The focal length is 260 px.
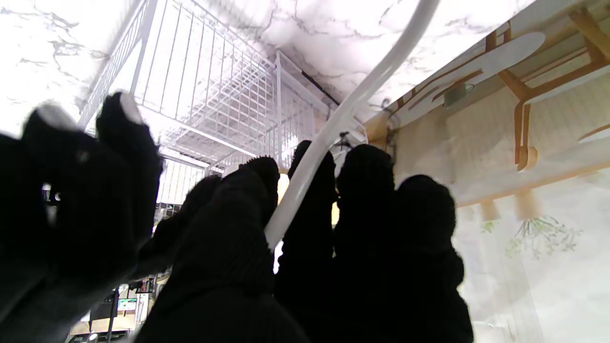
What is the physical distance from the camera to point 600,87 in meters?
0.415

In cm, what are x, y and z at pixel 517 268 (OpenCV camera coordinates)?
(35.9, 14.2, 42.3)

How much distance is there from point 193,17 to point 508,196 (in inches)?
22.59

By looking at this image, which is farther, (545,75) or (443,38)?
(545,75)

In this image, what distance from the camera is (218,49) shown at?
1.128ft

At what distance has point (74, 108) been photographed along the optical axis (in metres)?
0.434

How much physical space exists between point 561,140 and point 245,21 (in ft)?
1.756

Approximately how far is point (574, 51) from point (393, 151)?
408mm

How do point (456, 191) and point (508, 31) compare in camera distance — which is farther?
point (508, 31)

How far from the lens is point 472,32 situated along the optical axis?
0.337 metres

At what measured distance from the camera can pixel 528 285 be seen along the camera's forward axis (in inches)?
15.95

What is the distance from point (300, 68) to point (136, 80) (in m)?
0.233

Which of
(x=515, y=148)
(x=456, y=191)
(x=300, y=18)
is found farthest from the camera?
(x=456, y=191)

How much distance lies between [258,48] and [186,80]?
0.410ft

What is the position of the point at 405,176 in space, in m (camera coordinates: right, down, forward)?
(0.282, -0.015, 0.694)

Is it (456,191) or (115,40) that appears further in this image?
(456,191)

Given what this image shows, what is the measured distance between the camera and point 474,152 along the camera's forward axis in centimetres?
55.5

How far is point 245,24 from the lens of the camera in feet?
1.022

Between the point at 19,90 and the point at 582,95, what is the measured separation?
90.9 cm

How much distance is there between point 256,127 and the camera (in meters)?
0.502

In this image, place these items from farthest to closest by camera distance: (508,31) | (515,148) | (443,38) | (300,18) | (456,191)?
(508,31) > (456,191) > (515,148) > (443,38) > (300,18)

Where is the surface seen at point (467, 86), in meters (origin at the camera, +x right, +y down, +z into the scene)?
(0.418, -0.237, 0.645)

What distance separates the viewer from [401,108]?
0.821m
